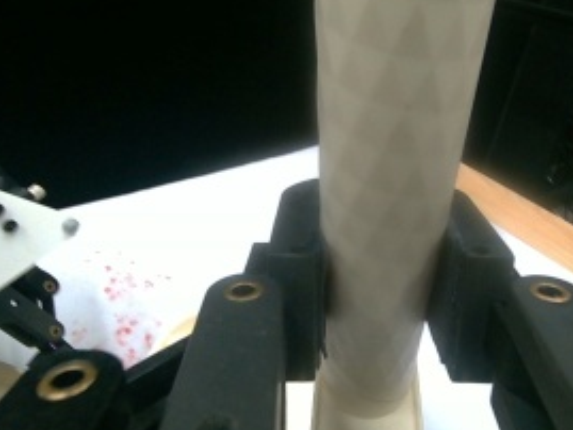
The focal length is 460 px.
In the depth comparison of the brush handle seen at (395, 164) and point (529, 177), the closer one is the brush handle seen at (395, 164).
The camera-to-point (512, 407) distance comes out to 7 centimetres.
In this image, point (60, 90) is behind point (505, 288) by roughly 44 centimetres.
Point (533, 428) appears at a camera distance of 6 centimetres.
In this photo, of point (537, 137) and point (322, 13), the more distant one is point (537, 137).
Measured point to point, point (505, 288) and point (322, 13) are 5 centimetres apart.
